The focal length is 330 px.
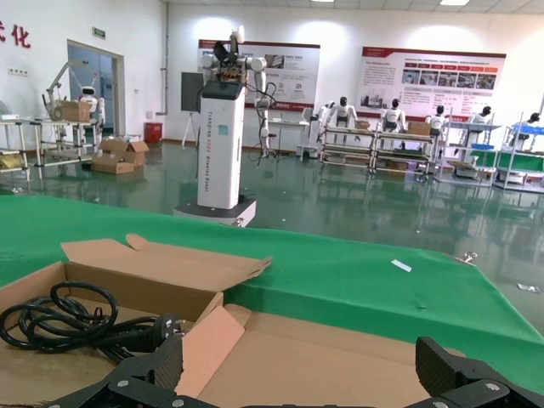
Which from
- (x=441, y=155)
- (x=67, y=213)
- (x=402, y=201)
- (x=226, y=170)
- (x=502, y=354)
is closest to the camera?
(x=502, y=354)

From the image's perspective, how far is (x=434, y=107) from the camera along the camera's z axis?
6078 millimetres

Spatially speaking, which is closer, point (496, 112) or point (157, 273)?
point (157, 273)

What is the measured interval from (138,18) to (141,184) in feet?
12.827

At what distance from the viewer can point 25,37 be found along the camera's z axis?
4597 millimetres

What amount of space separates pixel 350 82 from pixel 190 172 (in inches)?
138.52

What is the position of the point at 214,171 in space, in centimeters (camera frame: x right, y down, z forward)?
(-45.4, -26.7, 255.7)

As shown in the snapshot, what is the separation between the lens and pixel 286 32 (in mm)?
6264

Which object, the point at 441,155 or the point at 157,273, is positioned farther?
the point at 441,155

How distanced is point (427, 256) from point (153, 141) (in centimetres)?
707.4

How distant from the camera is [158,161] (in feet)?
18.545

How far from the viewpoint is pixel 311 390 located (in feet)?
1.139

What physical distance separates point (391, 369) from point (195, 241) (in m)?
0.481

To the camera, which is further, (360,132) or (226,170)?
(360,132)

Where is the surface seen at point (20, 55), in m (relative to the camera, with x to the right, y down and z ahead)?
(-3.532, -2.100, 4.597)

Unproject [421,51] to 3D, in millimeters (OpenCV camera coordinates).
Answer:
(2653, -2786, 5942)

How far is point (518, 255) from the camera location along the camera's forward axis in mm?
2873

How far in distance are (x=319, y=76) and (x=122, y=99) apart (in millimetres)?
3755

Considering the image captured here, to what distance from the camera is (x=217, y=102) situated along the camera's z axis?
7.945ft

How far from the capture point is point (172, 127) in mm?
7166

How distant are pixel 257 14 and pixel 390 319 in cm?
701.8

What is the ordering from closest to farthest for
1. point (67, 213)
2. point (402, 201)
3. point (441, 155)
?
point (67, 213), point (402, 201), point (441, 155)

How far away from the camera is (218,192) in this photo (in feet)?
8.537
